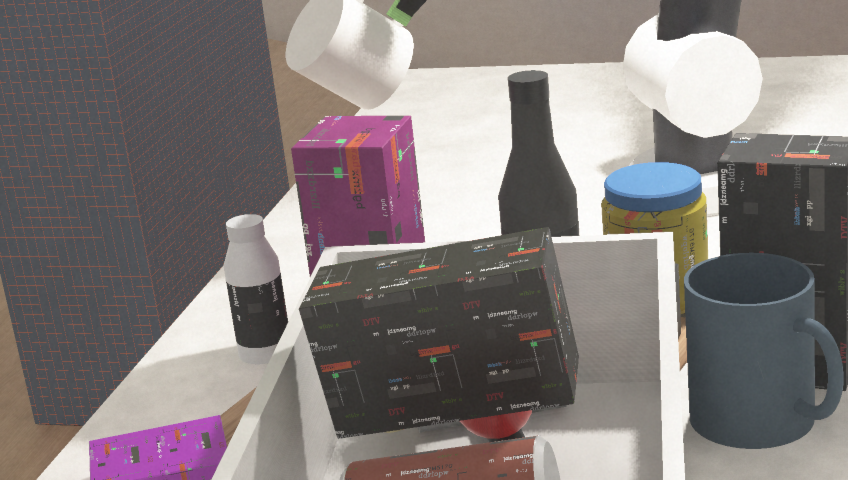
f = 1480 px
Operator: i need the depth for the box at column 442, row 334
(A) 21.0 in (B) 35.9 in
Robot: B
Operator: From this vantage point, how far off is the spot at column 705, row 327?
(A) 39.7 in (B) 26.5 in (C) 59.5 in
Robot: A
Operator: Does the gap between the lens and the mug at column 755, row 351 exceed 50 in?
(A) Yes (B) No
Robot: B
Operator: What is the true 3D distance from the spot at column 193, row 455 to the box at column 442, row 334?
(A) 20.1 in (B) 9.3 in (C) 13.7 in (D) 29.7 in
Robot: B
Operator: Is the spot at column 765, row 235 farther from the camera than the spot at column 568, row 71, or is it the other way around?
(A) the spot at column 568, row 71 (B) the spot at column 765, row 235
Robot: A
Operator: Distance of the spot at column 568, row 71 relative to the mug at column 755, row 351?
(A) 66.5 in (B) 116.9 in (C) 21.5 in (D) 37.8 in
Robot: D
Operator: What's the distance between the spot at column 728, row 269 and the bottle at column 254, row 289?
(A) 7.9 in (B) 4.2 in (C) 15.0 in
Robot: C
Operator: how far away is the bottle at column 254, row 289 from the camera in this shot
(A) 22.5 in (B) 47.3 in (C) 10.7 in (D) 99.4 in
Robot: B
